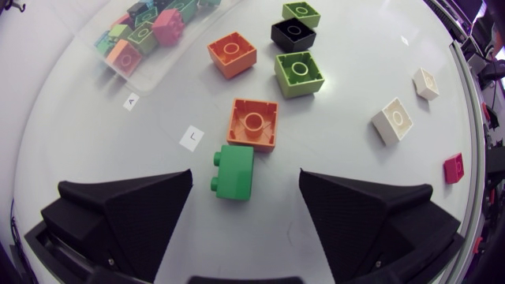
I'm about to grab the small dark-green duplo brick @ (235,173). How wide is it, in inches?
approximately 0.8 in
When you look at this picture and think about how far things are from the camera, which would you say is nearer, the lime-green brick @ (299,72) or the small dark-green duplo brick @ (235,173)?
the small dark-green duplo brick
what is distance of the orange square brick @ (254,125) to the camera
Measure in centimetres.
approximately 12.8 cm
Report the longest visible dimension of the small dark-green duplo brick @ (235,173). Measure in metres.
approximately 0.031 m
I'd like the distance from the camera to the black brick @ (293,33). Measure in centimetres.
approximately 14.5 cm
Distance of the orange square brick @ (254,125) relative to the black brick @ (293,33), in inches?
approximately 3.8 in
